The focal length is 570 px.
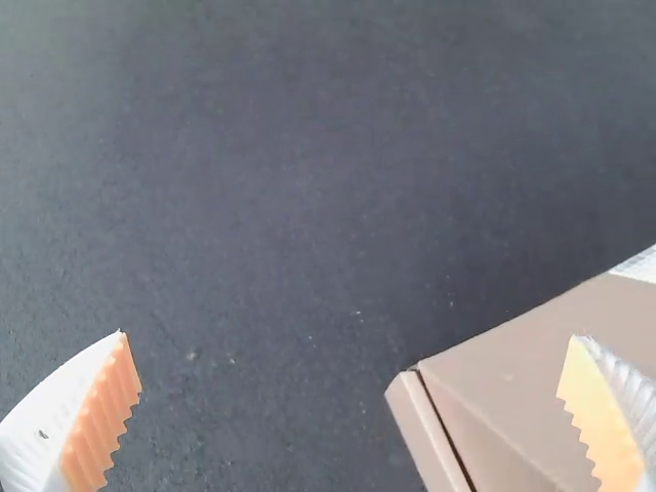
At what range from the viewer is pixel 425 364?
20.6 cm

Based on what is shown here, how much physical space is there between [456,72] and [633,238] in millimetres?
164

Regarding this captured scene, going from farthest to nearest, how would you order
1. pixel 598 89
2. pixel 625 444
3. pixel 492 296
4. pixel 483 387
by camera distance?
pixel 598 89
pixel 492 296
pixel 483 387
pixel 625 444

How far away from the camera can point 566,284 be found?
31.2cm

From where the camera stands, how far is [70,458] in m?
0.085

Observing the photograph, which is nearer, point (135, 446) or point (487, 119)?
point (135, 446)

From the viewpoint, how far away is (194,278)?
308 millimetres

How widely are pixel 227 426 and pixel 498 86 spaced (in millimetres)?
277

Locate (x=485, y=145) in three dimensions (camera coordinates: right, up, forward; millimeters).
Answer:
(83, 70, 344)

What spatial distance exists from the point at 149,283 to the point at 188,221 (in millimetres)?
43

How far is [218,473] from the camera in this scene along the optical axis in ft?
0.888

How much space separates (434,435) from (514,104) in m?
0.245

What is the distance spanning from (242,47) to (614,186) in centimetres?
27.3

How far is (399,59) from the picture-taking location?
36.7 centimetres

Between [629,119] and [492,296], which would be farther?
[629,119]

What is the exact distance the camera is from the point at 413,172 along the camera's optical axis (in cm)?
33.5

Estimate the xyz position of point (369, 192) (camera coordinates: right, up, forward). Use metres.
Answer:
(0.009, 0.037, 0.330)

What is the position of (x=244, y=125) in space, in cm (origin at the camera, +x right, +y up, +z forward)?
(-6.9, 8.3, 34.5)

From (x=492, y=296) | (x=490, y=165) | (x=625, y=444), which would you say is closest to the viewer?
(x=625, y=444)

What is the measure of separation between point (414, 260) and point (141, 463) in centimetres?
19.2

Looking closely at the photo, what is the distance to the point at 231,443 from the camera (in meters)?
0.277

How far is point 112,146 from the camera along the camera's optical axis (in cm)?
33.8

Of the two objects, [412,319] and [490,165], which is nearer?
[412,319]
